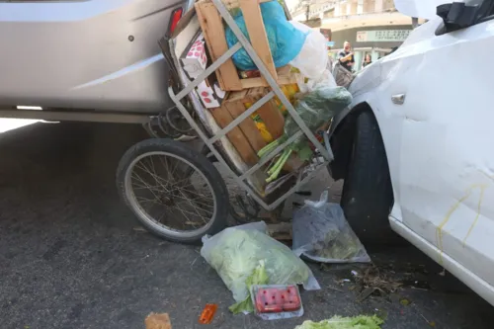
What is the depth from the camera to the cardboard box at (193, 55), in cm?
249.8
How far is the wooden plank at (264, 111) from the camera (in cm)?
269.5
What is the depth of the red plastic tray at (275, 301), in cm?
227.5
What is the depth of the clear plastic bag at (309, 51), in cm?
262.5
